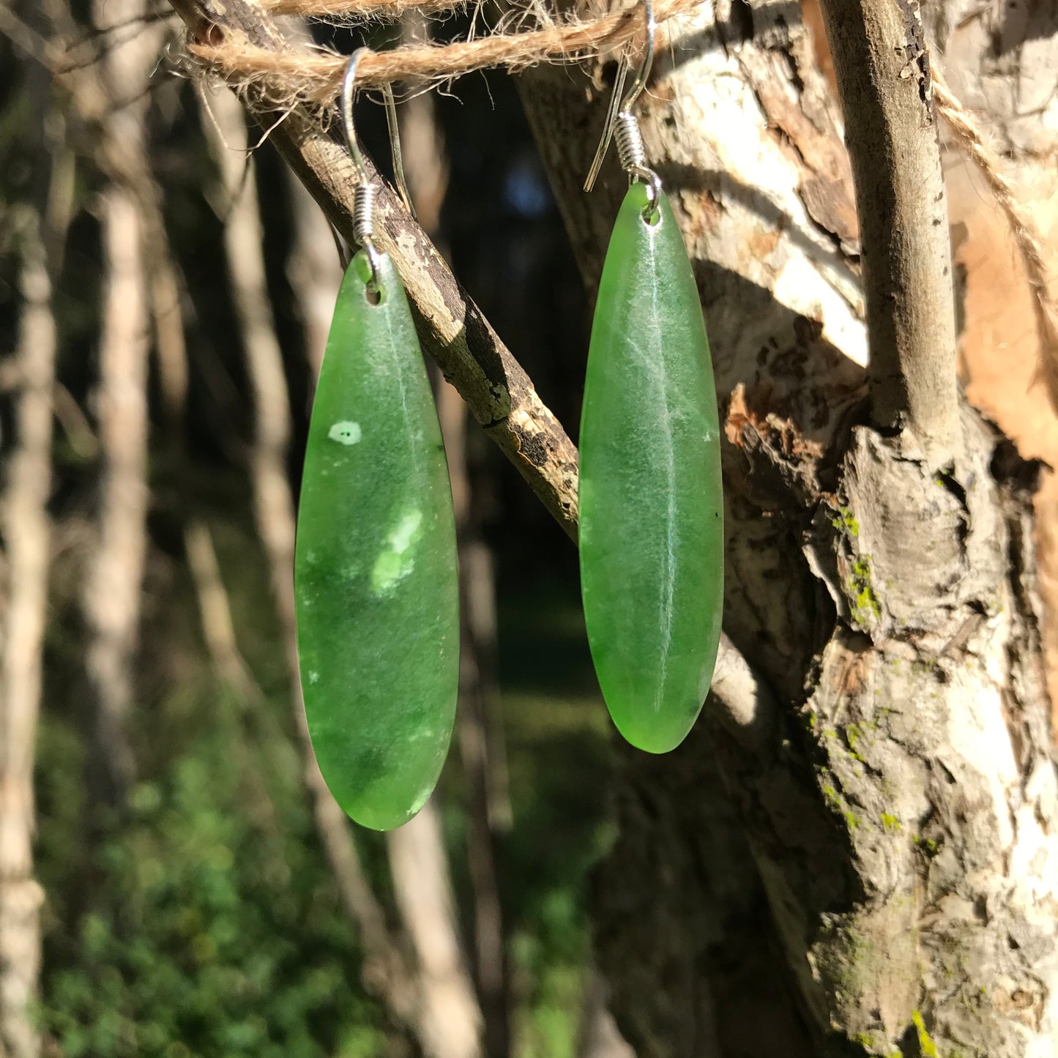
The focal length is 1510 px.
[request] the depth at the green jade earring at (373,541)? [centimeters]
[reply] 12.1 centimeters
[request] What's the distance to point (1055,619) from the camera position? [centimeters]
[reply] 15.8 centimeters
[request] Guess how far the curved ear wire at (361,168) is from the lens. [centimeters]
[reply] 11.8 centimeters
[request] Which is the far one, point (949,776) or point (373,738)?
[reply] Point (949,776)
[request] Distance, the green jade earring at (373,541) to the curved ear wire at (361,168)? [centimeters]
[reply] 2.9 centimeters
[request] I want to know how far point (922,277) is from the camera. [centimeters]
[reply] 13.2 centimeters
